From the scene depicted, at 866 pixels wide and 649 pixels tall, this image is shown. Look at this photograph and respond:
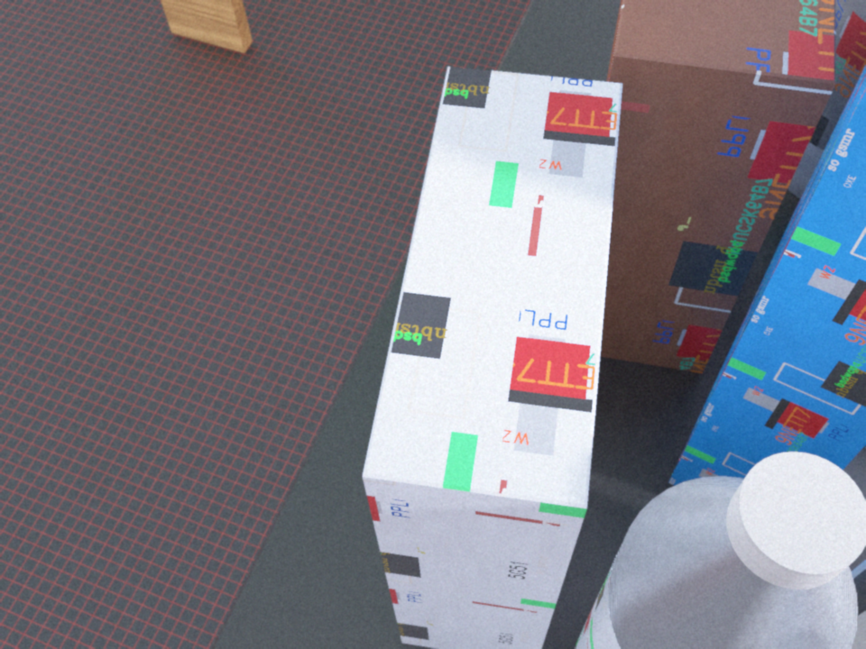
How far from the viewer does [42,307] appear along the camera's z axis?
1475 mm

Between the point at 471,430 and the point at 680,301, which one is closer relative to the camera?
the point at 471,430

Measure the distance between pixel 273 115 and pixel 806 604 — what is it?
152.4 centimetres

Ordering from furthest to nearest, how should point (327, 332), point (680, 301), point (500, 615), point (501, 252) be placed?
point (327, 332) > point (680, 301) > point (500, 615) > point (501, 252)

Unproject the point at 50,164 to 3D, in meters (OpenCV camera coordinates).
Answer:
(-0.637, -0.267, 1.619)

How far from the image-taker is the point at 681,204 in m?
0.381

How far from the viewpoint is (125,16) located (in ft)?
5.887

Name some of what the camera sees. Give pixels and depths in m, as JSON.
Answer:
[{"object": "bottle", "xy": [738, 563], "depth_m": 0.244}]

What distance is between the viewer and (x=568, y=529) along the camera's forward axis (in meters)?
0.266

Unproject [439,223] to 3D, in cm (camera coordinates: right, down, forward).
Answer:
(0.2, -3.1, 29.6)

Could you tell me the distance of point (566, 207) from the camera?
298 mm

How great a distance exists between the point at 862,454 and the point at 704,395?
0.078 metres

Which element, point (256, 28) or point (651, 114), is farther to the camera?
point (256, 28)

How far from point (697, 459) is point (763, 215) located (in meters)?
0.114

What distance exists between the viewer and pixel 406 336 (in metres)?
0.276

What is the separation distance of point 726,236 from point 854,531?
187mm

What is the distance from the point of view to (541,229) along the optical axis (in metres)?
0.294

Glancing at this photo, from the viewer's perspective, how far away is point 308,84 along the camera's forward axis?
169.6 cm
